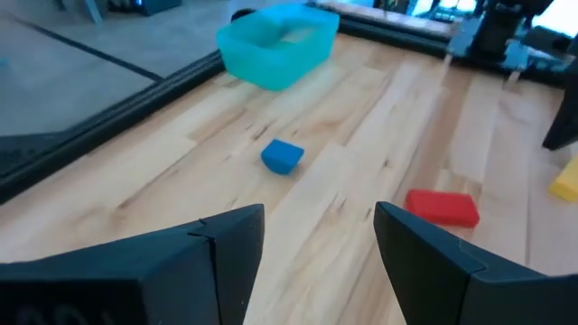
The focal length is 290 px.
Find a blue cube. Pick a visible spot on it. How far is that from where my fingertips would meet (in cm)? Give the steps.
Where the fingertips would meet: at (318, 217), depth ≈ 11.0 cm
Blue cube: at (282, 154), depth ≈ 31.7 cm
Forward = object depth − fingertip depth = 31.7 − 11.0 = 20.7 cm
Right of the fingertips ≈ -2.0 cm
Down from the fingertips ≈ -3.1 cm
Distance = √(forward² + right² + down²) = √(20.7² + (-2.0)² + (-3.1)²) = 21.0 cm
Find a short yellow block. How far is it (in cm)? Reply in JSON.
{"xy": [563, 188], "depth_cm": 30.8}
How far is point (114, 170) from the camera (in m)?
0.32
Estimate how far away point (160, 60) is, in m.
2.37
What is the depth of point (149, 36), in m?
2.72
